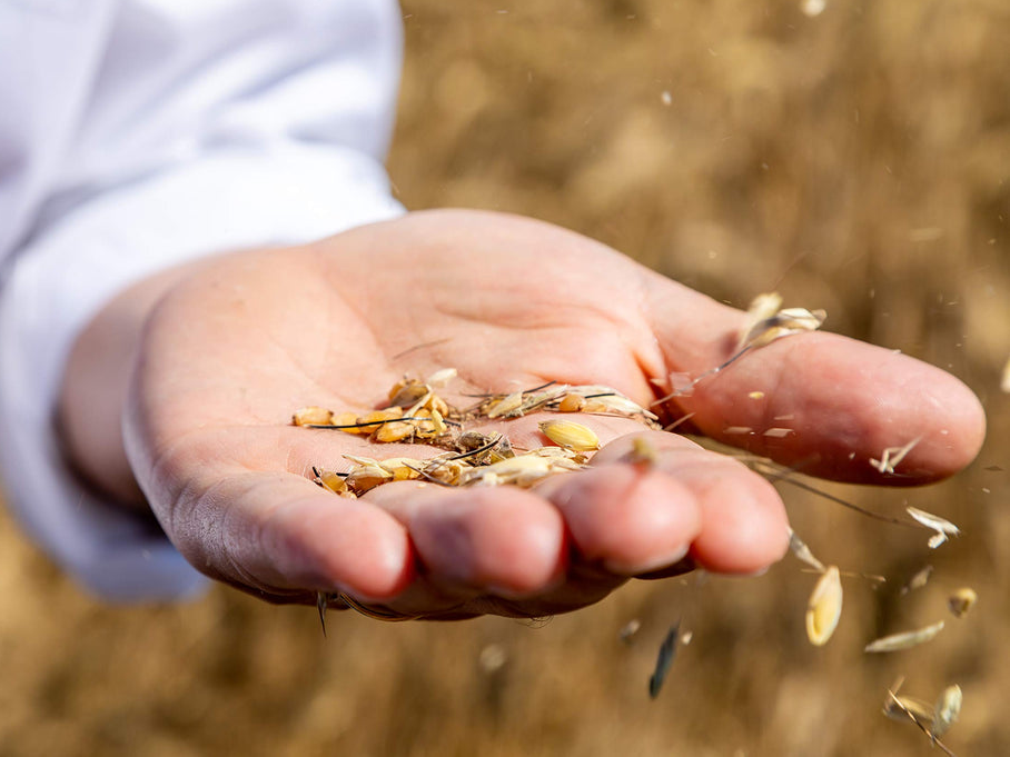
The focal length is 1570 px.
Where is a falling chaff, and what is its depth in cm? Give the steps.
Pixel: (905, 639)
Opposite edges: (864, 649), (943, 628)
Size in the image = sqrt((943 - 864)^2 + (649 - 628)^2) = 82 px
True size ≈ 1.3 cm
Distance = focal length * true size / size in the image = 1570 * 1.3 / 82 = 24.9 cm
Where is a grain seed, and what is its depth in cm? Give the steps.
Pixel: (824, 607)
Opposite edges: (817, 645), (833, 566)
Size in the image = sqrt((833 - 817)^2 + (645 - 566)^2) = 81 px
True size ≈ 1.2 cm
Distance = focal length * true size / size in the image = 1570 * 1.2 / 81 = 23.3 cm
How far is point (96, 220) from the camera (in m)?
0.320
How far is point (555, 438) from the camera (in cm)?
23.0
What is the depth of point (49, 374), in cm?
31.9
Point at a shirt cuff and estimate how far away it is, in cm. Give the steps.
Pixel: (100, 276)
Opposite edges: (16, 514), (255, 149)
Size in the image = sqrt((255 - 16)^2 + (514 - 149)^2) = 436 px
True size ≈ 9.0 cm
Distance = focal length * true size / size in the image = 1570 * 9.0 / 436 = 32.4 cm
